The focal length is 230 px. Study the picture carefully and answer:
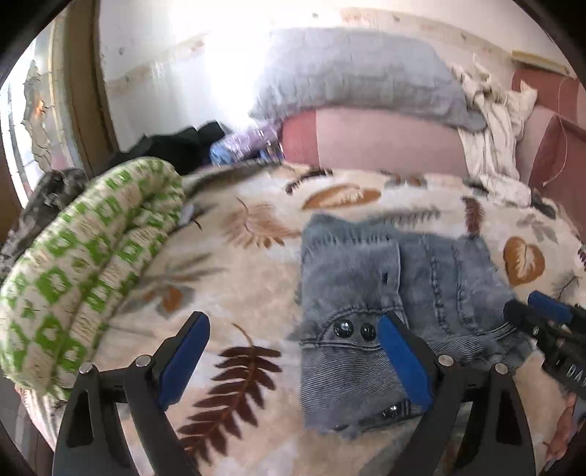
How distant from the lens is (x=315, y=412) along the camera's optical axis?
4.46 inches

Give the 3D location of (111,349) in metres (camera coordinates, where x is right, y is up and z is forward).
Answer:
(-0.222, -0.120, 0.188)

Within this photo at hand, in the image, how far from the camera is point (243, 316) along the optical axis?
0.765 feet

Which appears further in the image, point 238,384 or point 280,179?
point 280,179

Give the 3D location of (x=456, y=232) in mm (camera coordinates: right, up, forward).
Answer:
(281, 33, 307)

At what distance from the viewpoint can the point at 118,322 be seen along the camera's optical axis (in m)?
0.22

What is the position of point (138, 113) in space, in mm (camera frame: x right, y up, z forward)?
(-734, 662, 730)

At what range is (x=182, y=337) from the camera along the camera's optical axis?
0.08 m

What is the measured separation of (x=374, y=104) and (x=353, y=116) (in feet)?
0.23

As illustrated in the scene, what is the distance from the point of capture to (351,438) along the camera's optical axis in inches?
4.06

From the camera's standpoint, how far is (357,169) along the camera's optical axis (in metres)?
0.52

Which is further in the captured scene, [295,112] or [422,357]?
[295,112]

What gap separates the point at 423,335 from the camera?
0.15 meters

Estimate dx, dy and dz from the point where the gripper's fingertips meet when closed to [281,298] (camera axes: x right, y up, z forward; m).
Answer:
(-0.011, -0.018, 0.121)

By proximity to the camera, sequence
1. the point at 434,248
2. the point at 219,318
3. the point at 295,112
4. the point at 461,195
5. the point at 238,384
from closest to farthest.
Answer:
the point at 238,384, the point at 434,248, the point at 219,318, the point at 461,195, the point at 295,112

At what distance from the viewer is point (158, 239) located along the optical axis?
1.116 ft

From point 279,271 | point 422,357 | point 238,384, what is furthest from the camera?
point 279,271

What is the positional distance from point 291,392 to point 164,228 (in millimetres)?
342

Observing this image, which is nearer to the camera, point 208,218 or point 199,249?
point 199,249

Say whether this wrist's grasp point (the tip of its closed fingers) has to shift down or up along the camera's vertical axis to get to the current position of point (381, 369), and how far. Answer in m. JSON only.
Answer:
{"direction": "down", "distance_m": 0.040}

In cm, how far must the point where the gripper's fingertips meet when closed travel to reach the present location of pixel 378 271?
8.9

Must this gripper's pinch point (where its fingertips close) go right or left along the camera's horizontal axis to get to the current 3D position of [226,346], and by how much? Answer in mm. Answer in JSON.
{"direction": "left", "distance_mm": 65}

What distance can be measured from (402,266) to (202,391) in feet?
0.70

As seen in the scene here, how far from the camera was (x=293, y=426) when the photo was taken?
139 millimetres

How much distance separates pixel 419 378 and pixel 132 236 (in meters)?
0.40

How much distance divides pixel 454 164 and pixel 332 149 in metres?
0.34

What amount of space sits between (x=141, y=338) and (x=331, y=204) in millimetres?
378
